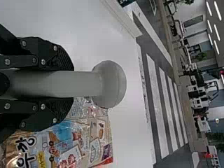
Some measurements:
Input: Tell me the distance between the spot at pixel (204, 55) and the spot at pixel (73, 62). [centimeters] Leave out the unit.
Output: 1539.4
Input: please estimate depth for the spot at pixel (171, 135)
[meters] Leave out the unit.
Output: 3.772
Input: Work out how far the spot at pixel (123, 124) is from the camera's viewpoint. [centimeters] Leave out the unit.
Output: 45.8
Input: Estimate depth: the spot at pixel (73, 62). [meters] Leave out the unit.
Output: 0.349
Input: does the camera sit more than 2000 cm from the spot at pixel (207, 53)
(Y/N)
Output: N
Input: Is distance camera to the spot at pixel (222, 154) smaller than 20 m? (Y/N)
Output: Y
